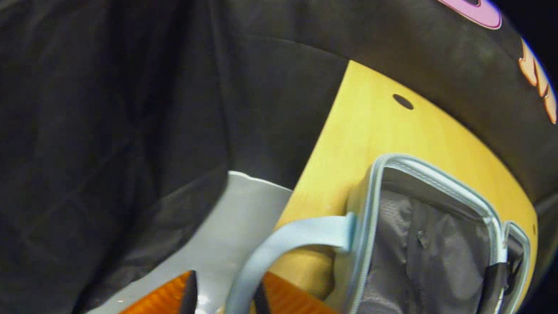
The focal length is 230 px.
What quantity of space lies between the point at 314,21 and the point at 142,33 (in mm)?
388

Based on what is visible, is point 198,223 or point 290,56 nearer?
point 290,56

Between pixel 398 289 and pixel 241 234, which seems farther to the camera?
pixel 241 234

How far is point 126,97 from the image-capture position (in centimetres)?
34.3

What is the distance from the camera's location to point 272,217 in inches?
32.91

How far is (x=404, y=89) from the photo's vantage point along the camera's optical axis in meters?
0.507

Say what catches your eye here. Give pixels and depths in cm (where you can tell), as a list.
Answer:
- suitcase [427, 259]
- wooden table [376, 130]: 32.8 cm

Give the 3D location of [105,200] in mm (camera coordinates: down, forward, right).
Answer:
(100, 379, -368)

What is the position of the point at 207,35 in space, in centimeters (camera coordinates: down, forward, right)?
(-34.0, 46.6, -15.0)

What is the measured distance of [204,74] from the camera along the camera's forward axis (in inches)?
20.99

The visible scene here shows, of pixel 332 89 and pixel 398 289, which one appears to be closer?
pixel 398 289

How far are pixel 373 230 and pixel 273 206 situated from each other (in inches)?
29.96

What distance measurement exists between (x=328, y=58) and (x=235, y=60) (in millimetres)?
246

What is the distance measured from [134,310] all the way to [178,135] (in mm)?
562

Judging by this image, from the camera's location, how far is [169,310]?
7.0 cm

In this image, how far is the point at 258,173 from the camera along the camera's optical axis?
0.923 meters

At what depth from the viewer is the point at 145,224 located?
1.936 ft

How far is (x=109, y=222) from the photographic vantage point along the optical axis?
0.410 meters
